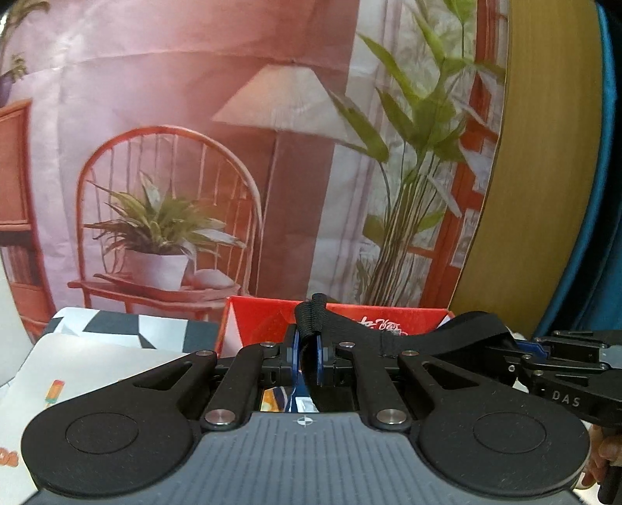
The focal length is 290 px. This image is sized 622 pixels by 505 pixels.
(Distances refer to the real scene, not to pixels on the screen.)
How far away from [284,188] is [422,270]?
0.360 m

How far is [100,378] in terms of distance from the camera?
11.50 inches

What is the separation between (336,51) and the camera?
0.398m

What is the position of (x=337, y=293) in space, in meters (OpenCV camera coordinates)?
(0.067, 0.070, 0.620)

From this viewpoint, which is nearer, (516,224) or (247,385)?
(247,385)

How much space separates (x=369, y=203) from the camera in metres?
0.538

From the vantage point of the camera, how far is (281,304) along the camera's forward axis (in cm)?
32.5

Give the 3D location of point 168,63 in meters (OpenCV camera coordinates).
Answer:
(-0.231, -0.332, 0.359)

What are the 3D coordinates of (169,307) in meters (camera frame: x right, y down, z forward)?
(-0.297, 0.100, 0.571)

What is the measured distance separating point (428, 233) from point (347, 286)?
0.210 meters

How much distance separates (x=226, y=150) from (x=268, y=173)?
84mm

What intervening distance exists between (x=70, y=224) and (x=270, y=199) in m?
0.431

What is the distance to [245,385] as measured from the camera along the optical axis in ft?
0.239

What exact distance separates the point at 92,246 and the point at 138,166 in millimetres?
205

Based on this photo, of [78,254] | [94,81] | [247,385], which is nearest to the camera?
[247,385]

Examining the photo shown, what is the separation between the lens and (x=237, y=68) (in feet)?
1.279

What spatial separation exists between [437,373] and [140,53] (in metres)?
0.571

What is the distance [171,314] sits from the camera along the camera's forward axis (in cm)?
58.0

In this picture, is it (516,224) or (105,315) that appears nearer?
(105,315)

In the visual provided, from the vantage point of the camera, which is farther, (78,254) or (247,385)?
(78,254)

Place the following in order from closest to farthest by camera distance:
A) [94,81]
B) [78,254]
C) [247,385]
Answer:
[247,385]
[94,81]
[78,254]

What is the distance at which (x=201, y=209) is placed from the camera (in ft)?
1.619

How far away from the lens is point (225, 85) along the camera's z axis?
0.400 m
